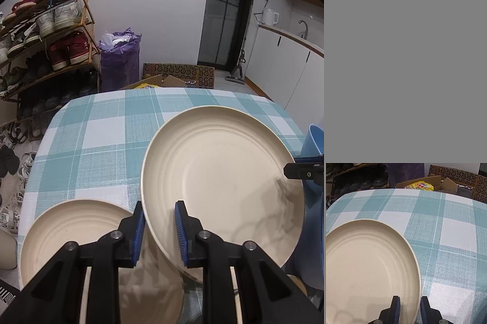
(1) For this photo, is point (485, 233) or point (430, 205) closer to the camera?
Options: point (430, 205) | point (485, 233)
Solution: point (485, 233)
(2) For this photo, is point (333, 236) or point (336, 321) closer to the camera?
Options: point (333, 236) | point (336, 321)
Solution: point (336, 321)
(3) For this photo, is point (470, 230) or point (338, 290) closer to the camera?
Options: point (338, 290) | point (470, 230)
Solution: point (338, 290)
(4) distance from camera to point (472, 305)?
Options: 0.156 meters | 0.062 meters | 0.098 meters | 0.039 meters
Solution: 0.156 meters
(5) How far is point (336, 321) to point (338, 290)?
Options: 0.025 meters | 0.049 meters | 0.096 meters
Solution: 0.049 meters
(6) For the log: distance between point (333, 236) and point (430, 205)?
Options: 0.630 meters | 0.381 meters | 0.230 meters | 0.139 meters
Solution: 0.230 meters
